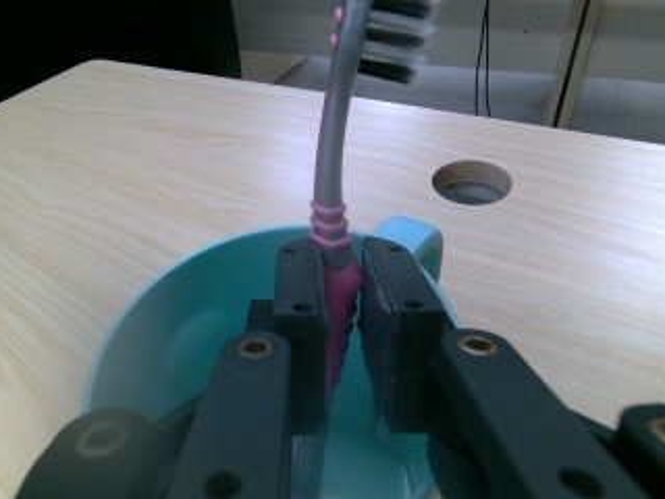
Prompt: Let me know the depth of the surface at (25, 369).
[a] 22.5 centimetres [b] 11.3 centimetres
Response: a

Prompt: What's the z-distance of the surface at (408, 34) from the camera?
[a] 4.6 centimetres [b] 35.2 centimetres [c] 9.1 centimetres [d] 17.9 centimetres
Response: c

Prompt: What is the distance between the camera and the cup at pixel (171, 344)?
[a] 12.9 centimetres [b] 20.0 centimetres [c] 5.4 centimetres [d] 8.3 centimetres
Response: a

